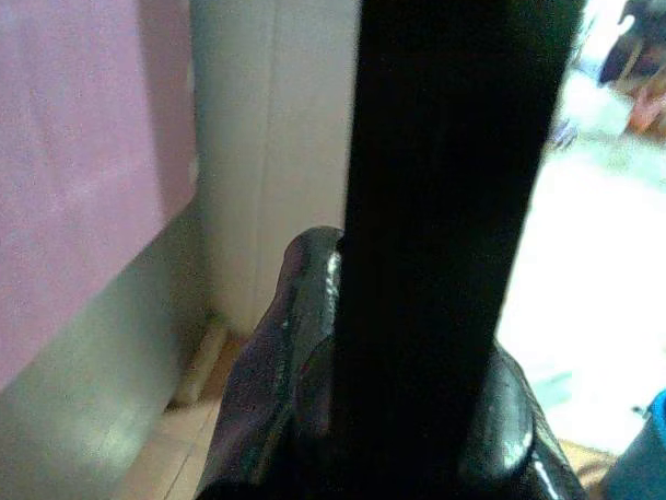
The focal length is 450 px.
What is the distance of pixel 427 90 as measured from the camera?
50mm

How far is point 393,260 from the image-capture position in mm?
53

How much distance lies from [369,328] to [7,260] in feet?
1.411

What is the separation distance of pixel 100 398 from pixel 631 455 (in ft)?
3.092

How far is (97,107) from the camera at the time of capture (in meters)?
0.453

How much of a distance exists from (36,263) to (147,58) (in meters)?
0.266

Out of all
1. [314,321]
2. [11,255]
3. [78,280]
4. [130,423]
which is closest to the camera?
[314,321]

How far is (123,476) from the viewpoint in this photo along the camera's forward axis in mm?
730

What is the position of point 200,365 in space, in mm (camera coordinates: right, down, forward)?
(-276, 241, 935)

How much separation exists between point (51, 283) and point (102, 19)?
265 mm

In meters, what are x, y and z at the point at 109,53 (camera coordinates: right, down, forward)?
(-0.229, -0.202, 0.454)

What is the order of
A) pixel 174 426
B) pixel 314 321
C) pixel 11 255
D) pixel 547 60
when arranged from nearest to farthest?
pixel 547 60, pixel 314 321, pixel 11 255, pixel 174 426

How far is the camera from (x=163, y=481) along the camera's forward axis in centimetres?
81.4

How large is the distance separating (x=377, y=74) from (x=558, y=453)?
0.056 m

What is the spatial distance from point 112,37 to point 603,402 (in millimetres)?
1249

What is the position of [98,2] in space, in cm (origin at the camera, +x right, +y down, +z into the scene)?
(-22.6, -23.9, 42.6)

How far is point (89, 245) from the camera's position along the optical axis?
482 millimetres

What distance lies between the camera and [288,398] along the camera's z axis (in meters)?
0.061

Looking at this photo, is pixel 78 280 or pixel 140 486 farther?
pixel 140 486

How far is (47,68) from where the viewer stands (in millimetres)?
380

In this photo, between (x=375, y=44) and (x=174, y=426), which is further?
(x=174, y=426)

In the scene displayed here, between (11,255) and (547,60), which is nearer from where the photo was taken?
(547,60)

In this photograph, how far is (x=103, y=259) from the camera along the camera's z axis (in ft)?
1.680
